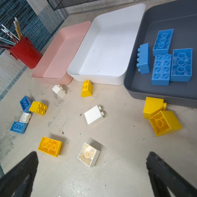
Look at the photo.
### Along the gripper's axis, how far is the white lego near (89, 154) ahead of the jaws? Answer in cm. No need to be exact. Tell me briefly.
9 centimetres in the pointing direction.

